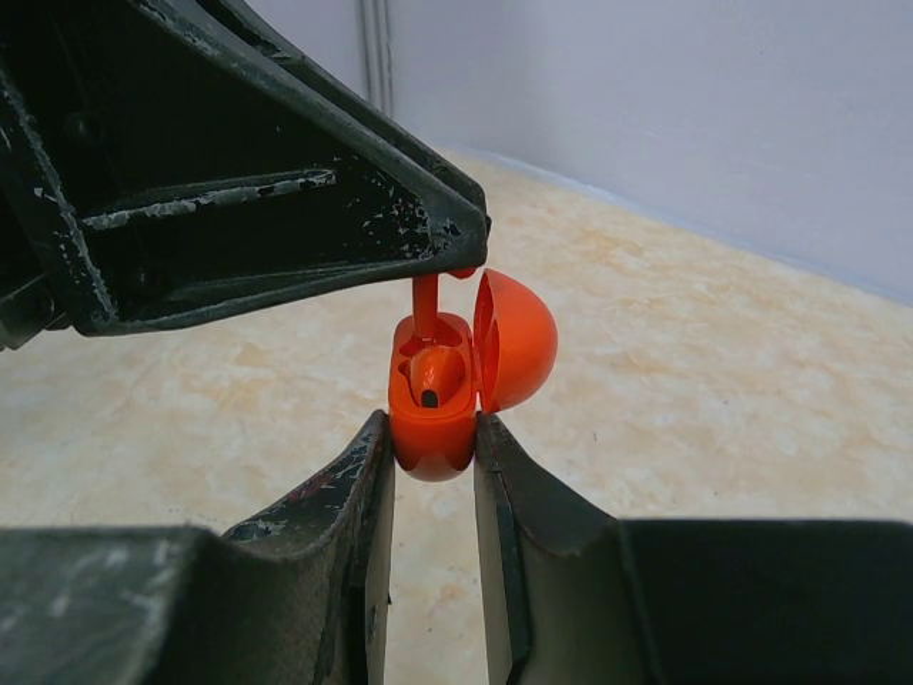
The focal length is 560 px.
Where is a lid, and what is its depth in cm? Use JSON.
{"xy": [515, 331], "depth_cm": 12.2}
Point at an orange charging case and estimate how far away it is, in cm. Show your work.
Pixel: (495, 363)
Opposite edges: (392, 438), (530, 290)
Apparent size = sqrt((530 - 392)^2 + (438 - 290)^2) = 202 px
True size: about 4.7 cm
Distance from the camera = focal length * true size / apparent size = 560 * 4.7 / 202 = 13.0 cm
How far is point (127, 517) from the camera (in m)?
0.339
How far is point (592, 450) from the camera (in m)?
0.381
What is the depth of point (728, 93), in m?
0.555
